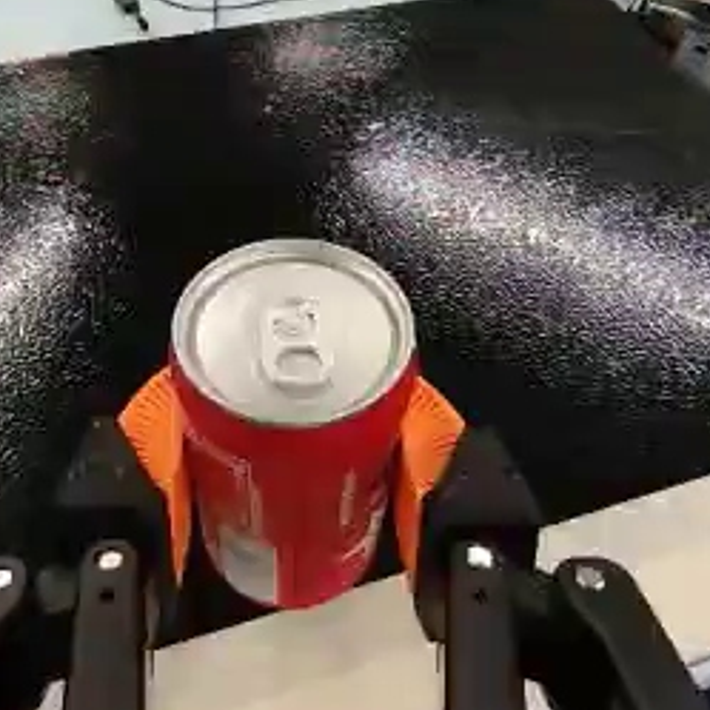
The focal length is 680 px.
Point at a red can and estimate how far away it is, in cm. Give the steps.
Position in the image: (292, 503)
Edges: (183, 423), (397, 423)
Span in the image = 397 - 183 = 214 px
True span ≈ 5.0 cm
Distance from the camera = focal length × true span / span in the image = 680 × 5.0 / 214 = 15.9 cm
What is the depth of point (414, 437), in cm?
16.5
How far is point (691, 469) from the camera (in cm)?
25.2
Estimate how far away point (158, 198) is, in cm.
33.8
